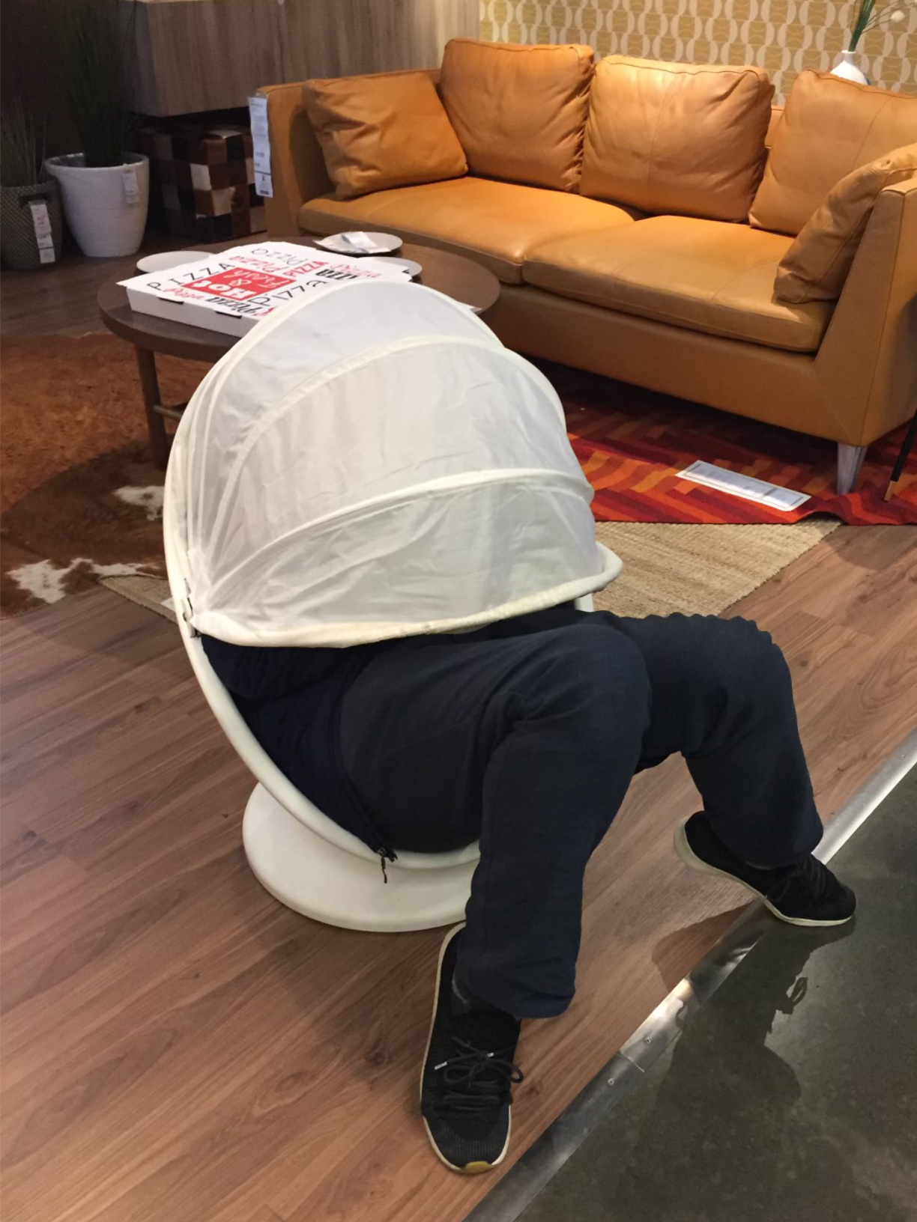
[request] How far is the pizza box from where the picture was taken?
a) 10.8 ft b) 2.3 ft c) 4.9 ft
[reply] a
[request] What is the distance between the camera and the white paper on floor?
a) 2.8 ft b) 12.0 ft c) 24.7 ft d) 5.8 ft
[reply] b
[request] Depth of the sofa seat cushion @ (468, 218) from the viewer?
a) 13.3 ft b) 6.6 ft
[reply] a
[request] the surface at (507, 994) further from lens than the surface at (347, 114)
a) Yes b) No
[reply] b
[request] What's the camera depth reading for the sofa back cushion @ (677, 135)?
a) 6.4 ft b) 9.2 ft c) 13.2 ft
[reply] c
